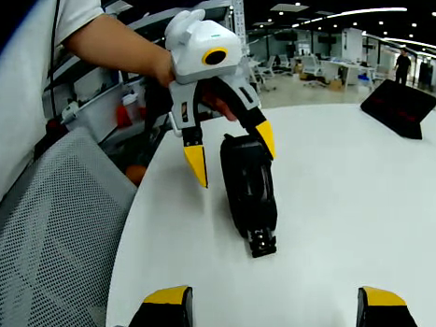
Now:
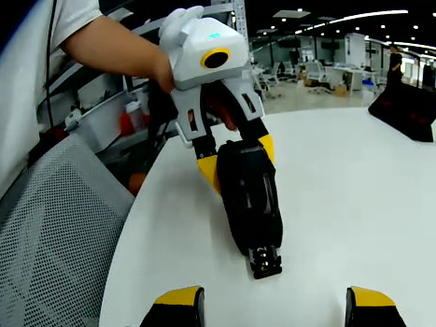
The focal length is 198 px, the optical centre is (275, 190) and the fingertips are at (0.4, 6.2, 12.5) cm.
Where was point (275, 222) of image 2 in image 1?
[271, 207]
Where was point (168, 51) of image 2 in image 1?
[172, 49]
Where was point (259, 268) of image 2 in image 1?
[256, 247]
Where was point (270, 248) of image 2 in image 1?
[266, 230]
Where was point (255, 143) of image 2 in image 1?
[255, 138]
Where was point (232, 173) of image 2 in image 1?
[237, 166]
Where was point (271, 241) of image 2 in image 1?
[268, 225]
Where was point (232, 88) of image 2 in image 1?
[230, 82]
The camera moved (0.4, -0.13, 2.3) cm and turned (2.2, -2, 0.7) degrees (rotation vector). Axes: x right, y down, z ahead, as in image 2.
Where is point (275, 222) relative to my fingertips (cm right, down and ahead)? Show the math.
Same point in image 1: (271, 207)
Lens distortion: small
With the camera's turn undone = (271, 207) rotated by (-2.2, 2, -0.7) degrees = (278, 215)
Parallax in y = 215 - 222 = -7 px, too small to triangulate
Estimated depth: about 16.4 cm
Right of the camera = (x - centre x) * depth / focal length = (275 - 275) * 16.4 / 198 = 0.0 cm
Down from the camera = (y - centre y) * depth / focal length = (222 - 190) * 16.4 / 198 = 2.7 cm
Offset = (right, down, depth) - fingertips = (0.0, 2.7, 16.4) - (0.4, 6.2, 12.5) = (-0.4, -3.5, 3.9) cm
Between the fingers? no
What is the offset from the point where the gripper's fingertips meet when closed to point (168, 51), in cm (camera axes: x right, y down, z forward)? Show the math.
Same point in image 1: (172, 49)
Lens distortion: too large to triangulate
Estimated depth: about 14.0 cm
Right of the camera: about -10.8 cm
Down from the camera: about -13.9 cm
Offset = (right, down, depth) - fingertips = (-10.8, -13.9, 14.0) - (0.4, 6.2, 12.5) = (-11.2, -20.1, 1.5) cm
Between the fingers? no
